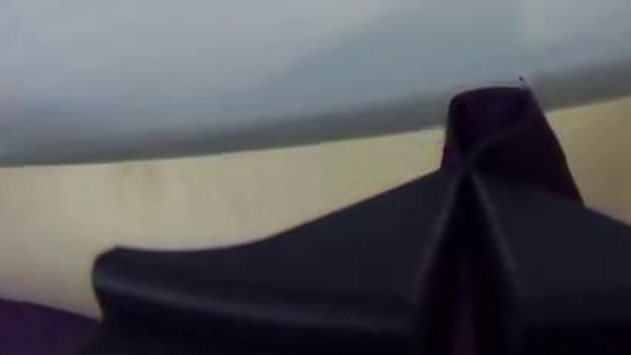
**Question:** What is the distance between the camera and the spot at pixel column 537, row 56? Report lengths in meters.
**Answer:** About 0.258 meters

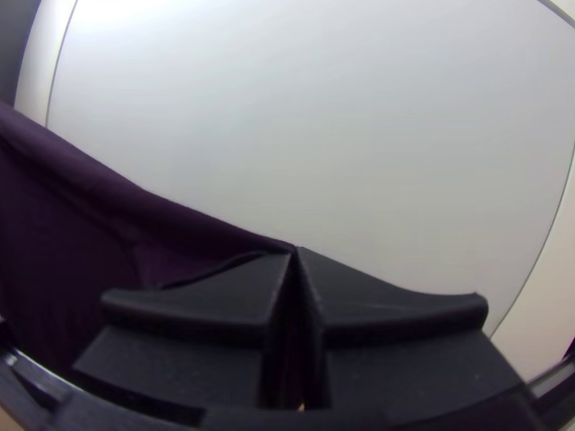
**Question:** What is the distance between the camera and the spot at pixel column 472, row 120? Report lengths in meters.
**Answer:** About 0.426 meters

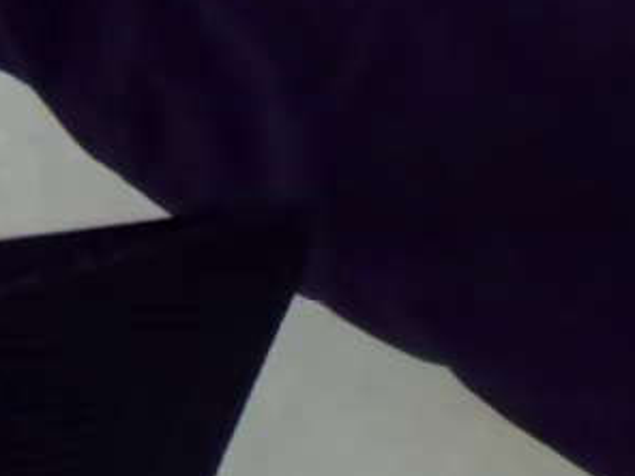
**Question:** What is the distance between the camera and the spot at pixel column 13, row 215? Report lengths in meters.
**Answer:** About 0.245 meters

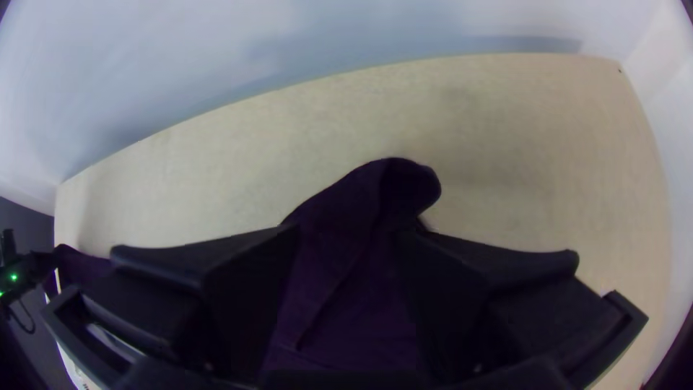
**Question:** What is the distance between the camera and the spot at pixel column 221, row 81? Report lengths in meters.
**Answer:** About 0.238 meters

